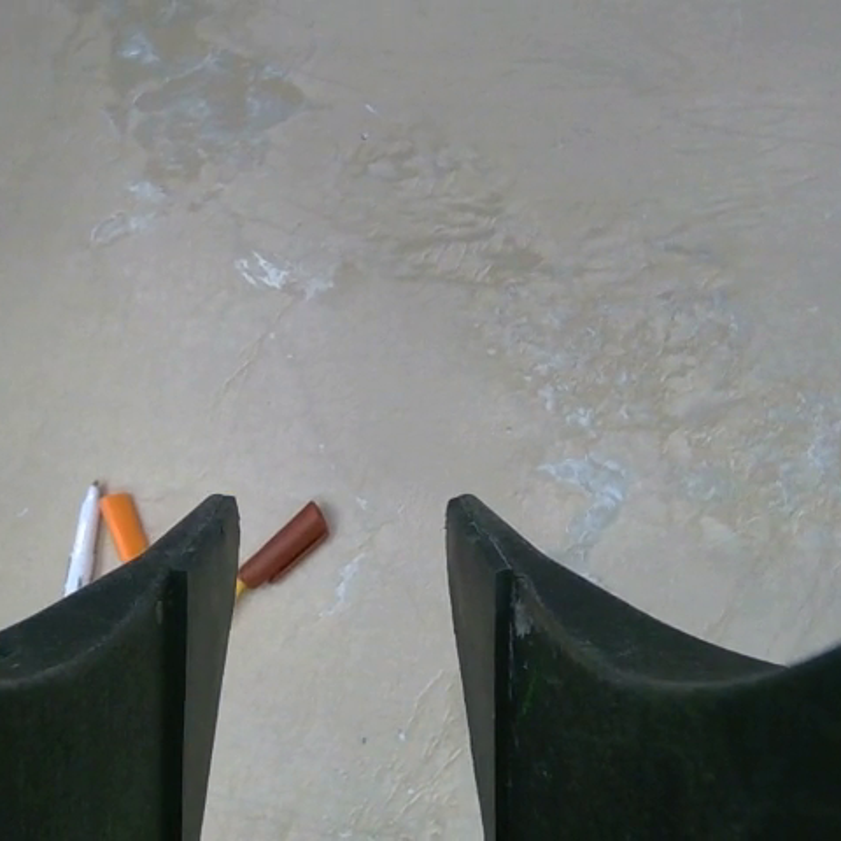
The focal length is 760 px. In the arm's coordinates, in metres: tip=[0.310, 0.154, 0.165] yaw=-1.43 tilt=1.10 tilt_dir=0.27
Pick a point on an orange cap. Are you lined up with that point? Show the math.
Orange cap: pixel (120, 515)
Going straight down, the gripper lands at: (441, 542)
Offset right in the image ~ -0.134 m
Offset up in the image ~ 0.013 m
Image right, in the arm's axes = (cos(yaw), sin(yaw)) = (cos(-1.43), sin(-1.43)) = (0.140, -0.990)
Image up, in the arm's axes = (-sin(yaw), cos(yaw)) = (0.990, 0.140)
Move = offset right * image right + offset up * image up = -0.134 * (0.140, -0.990) + 0.013 * (0.990, 0.140) = (-0.006, 0.134) m
Goal = tip + move = (0.310, 0.154) + (-0.006, 0.134) = (0.304, 0.288) m
Length of the move = sqrt((-0.006)**2 + 0.134**2) = 0.134 m
Lined up (within 0.02 m)? 0.134 >= 0.02, so no
